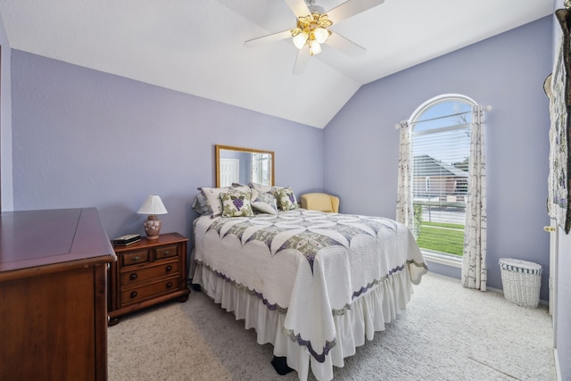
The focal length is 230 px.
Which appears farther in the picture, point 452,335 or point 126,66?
point 126,66

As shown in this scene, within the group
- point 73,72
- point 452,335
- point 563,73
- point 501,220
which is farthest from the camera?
point 501,220

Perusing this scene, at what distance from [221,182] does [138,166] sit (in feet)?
3.30

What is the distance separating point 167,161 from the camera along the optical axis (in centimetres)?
277

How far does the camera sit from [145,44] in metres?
2.32

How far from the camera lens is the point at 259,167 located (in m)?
3.59

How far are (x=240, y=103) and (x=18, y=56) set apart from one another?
217 cm

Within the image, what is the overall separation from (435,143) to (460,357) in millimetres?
2717

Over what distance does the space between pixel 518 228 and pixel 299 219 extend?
98.1 inches

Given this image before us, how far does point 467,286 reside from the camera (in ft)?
9.04

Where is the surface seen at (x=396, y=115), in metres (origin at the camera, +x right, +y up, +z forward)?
(1.76, 1.19, 3.59)

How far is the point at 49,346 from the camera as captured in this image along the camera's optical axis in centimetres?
57

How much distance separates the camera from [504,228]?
8.66 feet

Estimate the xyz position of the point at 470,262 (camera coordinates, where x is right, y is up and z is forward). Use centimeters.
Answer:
(224, -87, 274)

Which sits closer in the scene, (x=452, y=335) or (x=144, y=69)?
(x=452, y=335)

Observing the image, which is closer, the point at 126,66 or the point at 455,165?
the point at 126,66

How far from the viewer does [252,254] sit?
68.4 inches

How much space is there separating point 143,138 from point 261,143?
1.66m

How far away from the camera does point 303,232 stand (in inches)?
66.8

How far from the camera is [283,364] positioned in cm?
147

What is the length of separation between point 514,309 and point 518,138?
1823mm

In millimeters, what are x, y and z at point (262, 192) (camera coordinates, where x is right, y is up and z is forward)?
(-313, -25, 3111)

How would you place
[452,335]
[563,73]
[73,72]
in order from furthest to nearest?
[73,72], [452,335], [563,73]
